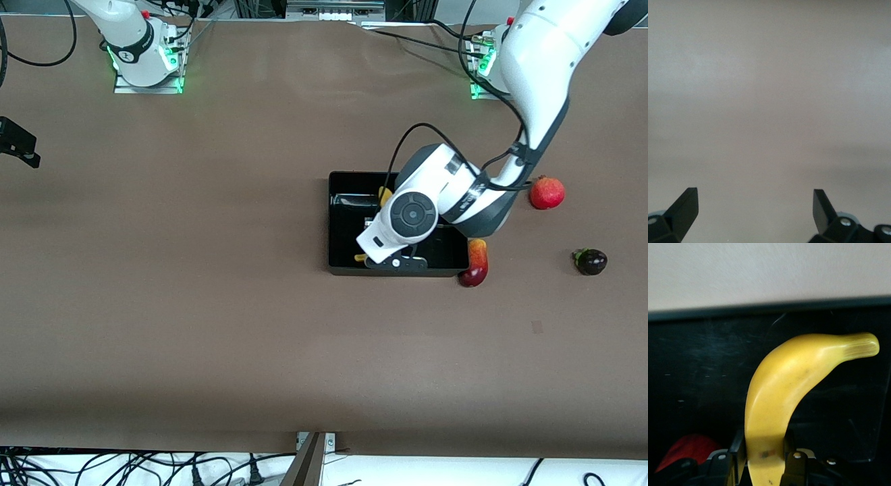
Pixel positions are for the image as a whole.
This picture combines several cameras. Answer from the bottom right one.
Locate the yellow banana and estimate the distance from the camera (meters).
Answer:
(786,380), 0.128 meters

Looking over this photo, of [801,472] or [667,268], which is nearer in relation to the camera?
[801,472]

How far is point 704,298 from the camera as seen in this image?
0.193 m

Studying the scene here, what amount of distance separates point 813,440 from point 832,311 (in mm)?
166

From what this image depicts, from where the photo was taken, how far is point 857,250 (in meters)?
0.169

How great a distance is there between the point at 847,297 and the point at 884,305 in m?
0.038

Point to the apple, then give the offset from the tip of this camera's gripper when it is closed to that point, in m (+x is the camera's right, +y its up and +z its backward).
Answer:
(685, 452), offset (-0.089, -0.034, -0.054)

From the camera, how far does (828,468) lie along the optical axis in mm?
102

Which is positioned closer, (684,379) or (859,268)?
(859,268)

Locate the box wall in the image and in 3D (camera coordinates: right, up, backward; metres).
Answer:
(766, 309), at (-0.003, 0.054, -0.193)

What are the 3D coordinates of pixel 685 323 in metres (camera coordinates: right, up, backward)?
(-0.085, 0.042, -0.202)

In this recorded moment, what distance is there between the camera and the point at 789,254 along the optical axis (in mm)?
173

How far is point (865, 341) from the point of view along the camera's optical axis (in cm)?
14.0

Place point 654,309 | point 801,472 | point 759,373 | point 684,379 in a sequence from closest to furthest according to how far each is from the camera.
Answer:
point 801,472
point 759,373
point 654,309
point 684,379

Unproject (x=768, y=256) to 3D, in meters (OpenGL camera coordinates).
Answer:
(-0.001, 0.097, -0.175)

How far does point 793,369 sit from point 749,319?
0.092 meters

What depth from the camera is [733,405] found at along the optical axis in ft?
0.788

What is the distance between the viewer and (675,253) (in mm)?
179

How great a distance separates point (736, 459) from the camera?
12.4 cm

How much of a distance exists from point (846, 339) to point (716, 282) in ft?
0.425
